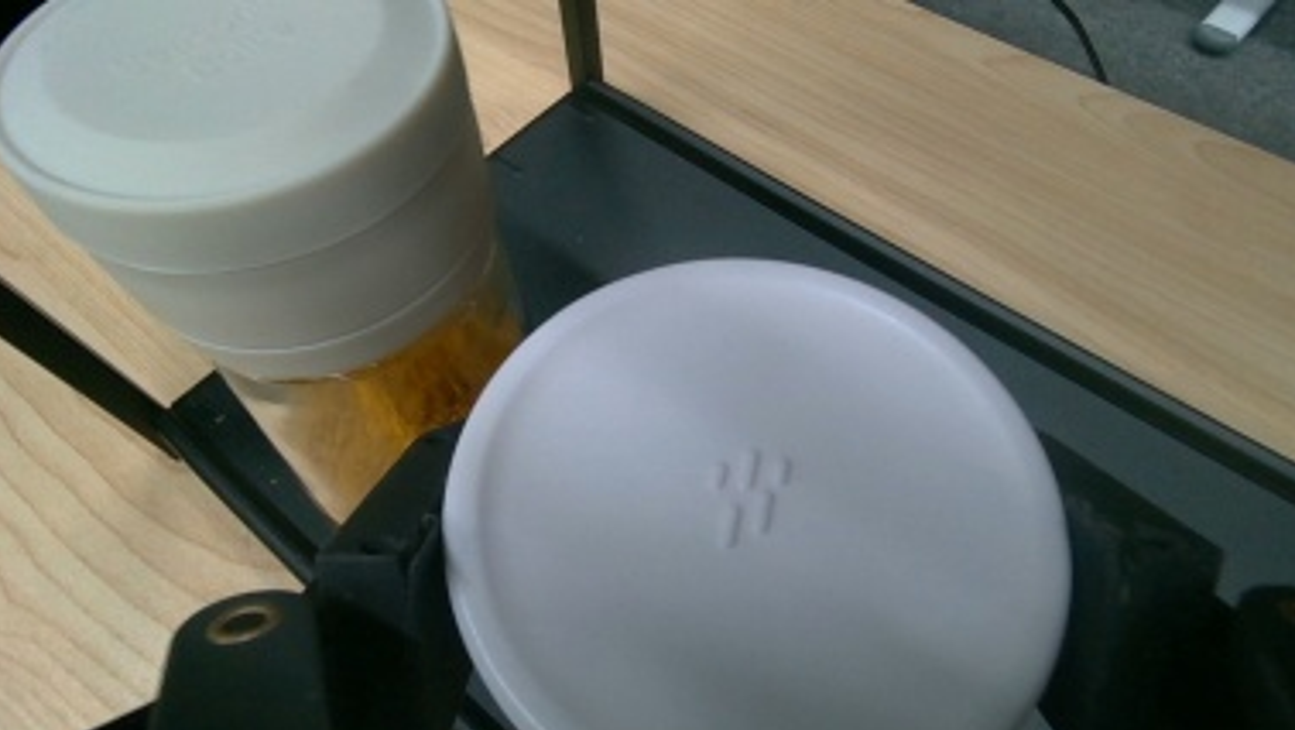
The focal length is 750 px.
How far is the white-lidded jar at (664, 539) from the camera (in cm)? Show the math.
Real size ≈ 5.0 cm
Opposite edges: (447, 539), (1067, 539)
Apparent size = 1067 − 447 = 620 px
Depth = focal length × real size ÷ apparent size = 750 × 5.0 ÷ 620 = 6.0 cm
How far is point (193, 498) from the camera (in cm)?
22.9
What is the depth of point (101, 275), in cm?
27.2
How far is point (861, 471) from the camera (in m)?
0.063
